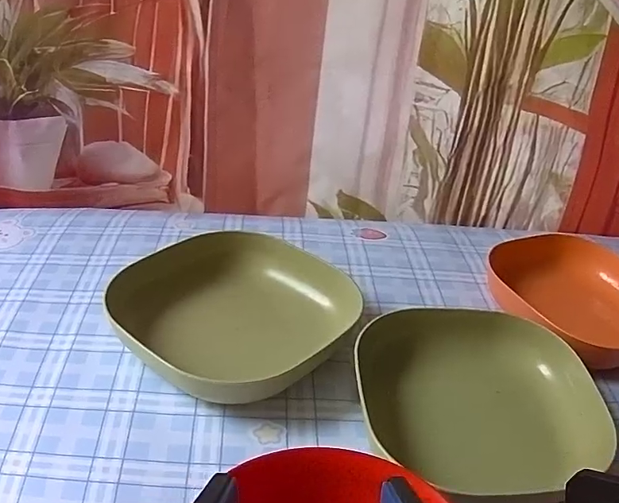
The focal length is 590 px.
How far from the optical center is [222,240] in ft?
1.365

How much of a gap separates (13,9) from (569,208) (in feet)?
1.950

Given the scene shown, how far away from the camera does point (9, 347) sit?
34.8cm

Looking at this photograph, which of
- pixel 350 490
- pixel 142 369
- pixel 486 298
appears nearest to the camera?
pixel 350 490

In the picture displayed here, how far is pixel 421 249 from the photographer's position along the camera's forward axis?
487mm

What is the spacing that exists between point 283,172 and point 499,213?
0.230 metres

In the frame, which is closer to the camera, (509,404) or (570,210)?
(509,404)

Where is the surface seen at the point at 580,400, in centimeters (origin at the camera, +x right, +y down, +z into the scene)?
(15.5, 8.1, 30.8)

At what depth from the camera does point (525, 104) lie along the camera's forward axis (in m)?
0.544

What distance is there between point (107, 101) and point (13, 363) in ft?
0.997

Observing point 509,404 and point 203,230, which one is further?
point 203,230

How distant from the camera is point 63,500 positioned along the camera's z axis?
0.818 ft

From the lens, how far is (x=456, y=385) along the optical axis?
13.20 inches

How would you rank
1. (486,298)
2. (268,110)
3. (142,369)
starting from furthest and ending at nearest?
1. (268,110)
2. (486,298)
3. (142,369)

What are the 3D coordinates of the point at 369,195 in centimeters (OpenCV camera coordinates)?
(6.2, -5.9, 61.3)

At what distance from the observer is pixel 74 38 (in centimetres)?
50.8

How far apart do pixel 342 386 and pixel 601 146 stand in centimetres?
40.3

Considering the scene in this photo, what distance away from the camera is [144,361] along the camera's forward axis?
0.317 m

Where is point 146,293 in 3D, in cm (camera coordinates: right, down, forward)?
(-10.4, 2.5, 37.0)

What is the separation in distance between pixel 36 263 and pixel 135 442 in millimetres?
210

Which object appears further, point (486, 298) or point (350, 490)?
point (486, 298)

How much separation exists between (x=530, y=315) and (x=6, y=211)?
17.96 inches

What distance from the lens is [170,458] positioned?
278mm
